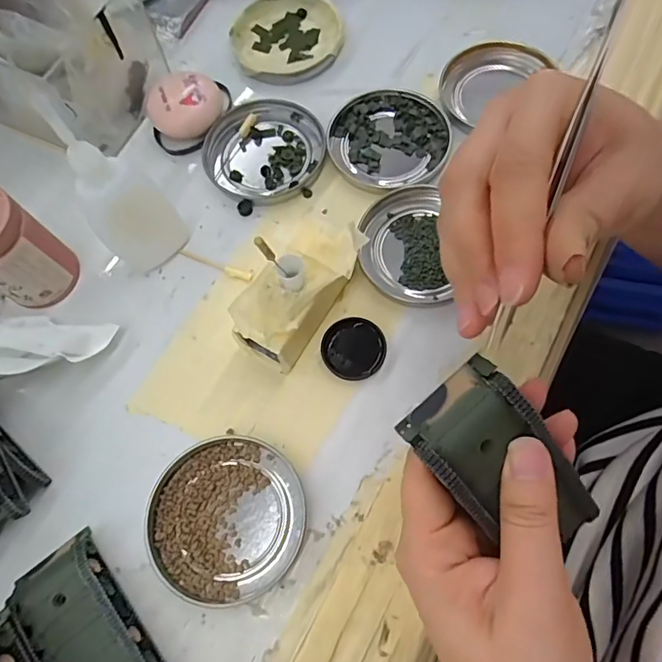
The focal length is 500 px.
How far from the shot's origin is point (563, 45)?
36.1 cm

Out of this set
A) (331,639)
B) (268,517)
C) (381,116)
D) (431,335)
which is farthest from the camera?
(381,116)

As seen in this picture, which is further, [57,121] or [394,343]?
[394,343]

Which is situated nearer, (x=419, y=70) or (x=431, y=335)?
(x=431, y=335)

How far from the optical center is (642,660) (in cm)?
19.4

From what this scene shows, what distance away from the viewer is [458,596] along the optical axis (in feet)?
0.572

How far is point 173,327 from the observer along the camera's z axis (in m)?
0.301

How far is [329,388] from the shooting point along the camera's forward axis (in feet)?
0.918

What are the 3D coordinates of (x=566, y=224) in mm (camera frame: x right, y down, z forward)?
(77, -34, 161)

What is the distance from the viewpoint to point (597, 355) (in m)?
0.489

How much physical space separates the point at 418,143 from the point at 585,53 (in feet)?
0.471

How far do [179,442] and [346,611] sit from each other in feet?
0.402

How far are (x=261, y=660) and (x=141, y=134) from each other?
331 mm

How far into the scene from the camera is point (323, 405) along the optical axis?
277 millimetres

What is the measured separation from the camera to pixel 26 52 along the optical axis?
12.35 inches

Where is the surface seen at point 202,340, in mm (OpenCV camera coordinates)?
(-75, 6, 297)

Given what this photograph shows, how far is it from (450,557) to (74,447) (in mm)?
214

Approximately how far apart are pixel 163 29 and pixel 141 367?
0.263 m

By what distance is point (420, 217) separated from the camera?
31.2 centimetres

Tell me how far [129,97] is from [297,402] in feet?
0.786

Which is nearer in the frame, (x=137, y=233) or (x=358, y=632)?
(x=358, y=632)

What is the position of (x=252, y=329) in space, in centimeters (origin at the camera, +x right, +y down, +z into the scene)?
(-3.9, 0.0, 25.5)

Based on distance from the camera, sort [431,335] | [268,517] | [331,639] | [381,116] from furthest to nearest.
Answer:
[381,116] → [431,335] → [268,517] → [331,639]
